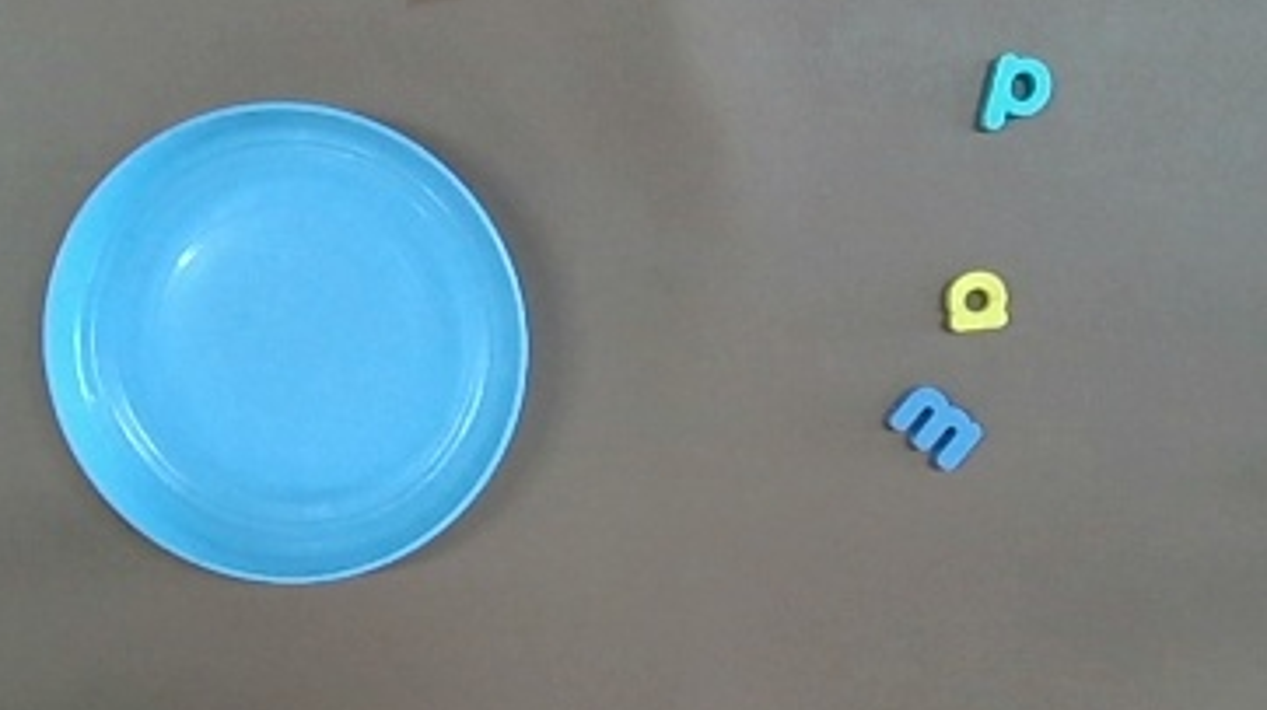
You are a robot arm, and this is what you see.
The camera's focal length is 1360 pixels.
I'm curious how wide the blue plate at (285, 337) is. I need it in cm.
19.6
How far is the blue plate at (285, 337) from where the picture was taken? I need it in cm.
57.5
